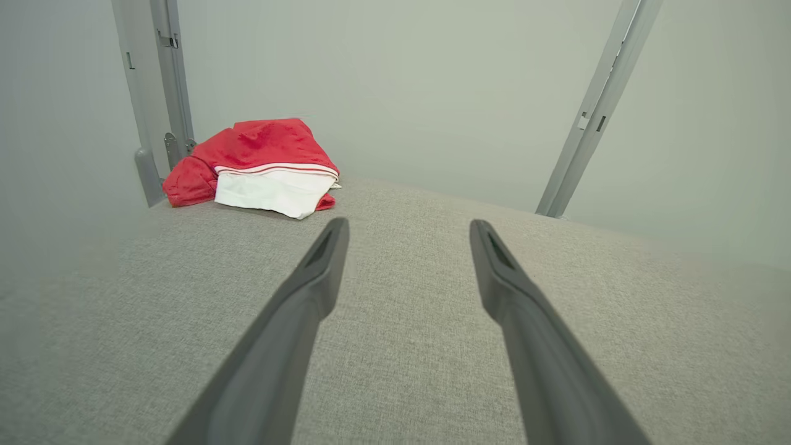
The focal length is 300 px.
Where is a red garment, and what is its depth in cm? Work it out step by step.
Pixel: (259, 147)
Edges: (172, 171), (319, 146)
Apparent size = sqrt((319 - 172)^2 + (171 - 146)^2) = 149 px
Actual size ≈ 19.6 cm
Distance from the camera = focal length * actual size / apparent size = 300 * 19.6 / 149 = 39.5 cm
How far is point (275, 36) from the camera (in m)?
0.681
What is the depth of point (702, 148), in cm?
64.7
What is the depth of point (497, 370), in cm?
22.1
